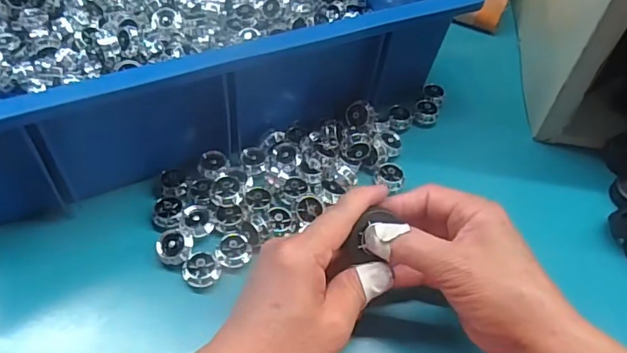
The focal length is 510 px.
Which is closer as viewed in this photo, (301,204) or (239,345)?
(239,345)

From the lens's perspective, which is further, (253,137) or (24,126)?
(253,137)

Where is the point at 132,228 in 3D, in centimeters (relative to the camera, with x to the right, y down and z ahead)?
(-14.8, 4.3, 41.6)

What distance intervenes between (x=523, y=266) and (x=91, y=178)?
0.294m

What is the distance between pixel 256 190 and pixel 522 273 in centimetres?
19.4

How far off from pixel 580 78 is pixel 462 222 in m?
0.193

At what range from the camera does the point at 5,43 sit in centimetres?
46.4

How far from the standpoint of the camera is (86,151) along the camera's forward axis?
0.355 meters

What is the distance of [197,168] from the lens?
0.398 m

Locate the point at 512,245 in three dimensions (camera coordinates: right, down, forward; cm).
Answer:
(11.2, 3.9, 28.5)

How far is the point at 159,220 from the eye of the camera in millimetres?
367

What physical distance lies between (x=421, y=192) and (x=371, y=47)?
0.150m

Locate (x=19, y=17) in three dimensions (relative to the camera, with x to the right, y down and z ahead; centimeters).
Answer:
(-27.5, -14.9, 47.4)

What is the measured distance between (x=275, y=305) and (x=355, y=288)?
56mm

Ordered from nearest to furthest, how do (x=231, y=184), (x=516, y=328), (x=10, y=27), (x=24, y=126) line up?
(x=516, y=328)
(x=24, y=126)
(x=231, y=184)
(x=10, y=27)

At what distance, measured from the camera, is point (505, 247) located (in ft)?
0.933

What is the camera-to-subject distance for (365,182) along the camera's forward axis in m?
0.420

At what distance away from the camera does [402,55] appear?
417mm

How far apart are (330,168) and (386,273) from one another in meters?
0.117

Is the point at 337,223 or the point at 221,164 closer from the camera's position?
the point at 337,223

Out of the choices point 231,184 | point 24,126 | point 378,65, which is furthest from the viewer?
point 378,65

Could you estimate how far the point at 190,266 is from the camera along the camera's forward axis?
0.341 m

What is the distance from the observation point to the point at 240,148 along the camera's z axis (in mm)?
404
